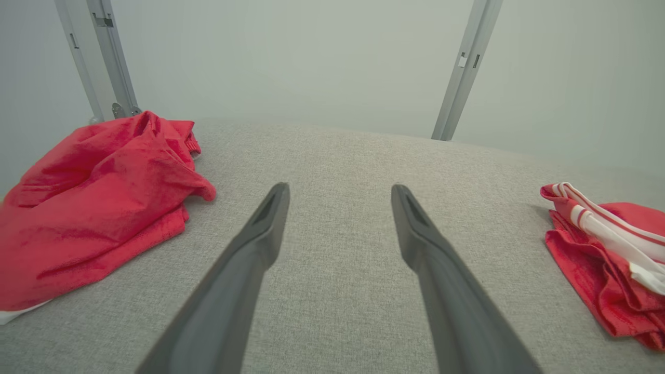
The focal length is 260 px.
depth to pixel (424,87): 72.5 cm
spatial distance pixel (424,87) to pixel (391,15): 20.9 cm
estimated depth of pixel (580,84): 68.3 cm
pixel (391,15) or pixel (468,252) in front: pixel (468,252)
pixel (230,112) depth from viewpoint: 80.5 cm
